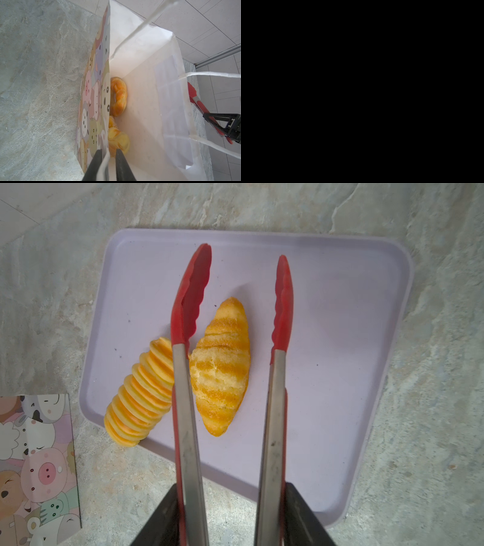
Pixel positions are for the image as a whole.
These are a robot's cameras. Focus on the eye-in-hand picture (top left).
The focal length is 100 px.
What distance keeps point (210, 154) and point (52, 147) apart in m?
0.895

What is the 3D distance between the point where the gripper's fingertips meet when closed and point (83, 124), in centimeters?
12.9

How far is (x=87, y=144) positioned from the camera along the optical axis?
16.5 cm

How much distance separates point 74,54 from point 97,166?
1.193 ft

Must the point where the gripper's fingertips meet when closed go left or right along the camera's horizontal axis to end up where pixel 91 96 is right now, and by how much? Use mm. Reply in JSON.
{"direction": "left", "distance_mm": 40}

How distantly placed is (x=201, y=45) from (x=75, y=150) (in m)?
0.842

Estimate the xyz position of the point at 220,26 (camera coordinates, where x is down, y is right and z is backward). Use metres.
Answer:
(-0.294, 0.488, -0.565)

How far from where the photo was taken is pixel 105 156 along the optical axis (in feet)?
0.252

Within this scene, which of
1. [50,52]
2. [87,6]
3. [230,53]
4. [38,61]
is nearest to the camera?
[38,61]

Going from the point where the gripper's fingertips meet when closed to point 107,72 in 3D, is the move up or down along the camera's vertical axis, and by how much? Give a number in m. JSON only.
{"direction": "up", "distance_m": 0.070}

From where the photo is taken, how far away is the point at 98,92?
0.435 feet

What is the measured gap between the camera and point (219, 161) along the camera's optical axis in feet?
2.136

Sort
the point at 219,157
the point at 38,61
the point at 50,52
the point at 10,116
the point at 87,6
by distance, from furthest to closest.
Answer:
the point at 219,157
the point at 87,6
the point at 50,52
the point at 38,61
the point at 10,116

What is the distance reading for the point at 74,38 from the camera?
366 millimetres

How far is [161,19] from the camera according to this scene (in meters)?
0.538

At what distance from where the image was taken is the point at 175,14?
0.519m

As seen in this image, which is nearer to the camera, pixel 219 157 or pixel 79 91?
pixel 79 91

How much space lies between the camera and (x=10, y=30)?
0.880 ft

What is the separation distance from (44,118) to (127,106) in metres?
0.239

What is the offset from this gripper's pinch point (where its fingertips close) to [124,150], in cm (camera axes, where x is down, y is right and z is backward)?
(6.7, 1.8, -12.5)

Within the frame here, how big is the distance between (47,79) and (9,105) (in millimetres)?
109

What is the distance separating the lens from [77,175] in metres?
0.270

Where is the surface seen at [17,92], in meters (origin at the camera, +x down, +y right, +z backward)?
(0.005, -0.278, -0.243)

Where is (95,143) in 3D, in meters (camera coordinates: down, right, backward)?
(0.067, -0.034, -0.131)

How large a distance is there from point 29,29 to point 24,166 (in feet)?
1.192

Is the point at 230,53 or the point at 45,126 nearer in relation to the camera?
the point at 45,126

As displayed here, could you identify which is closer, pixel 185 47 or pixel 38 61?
pixel 38 61
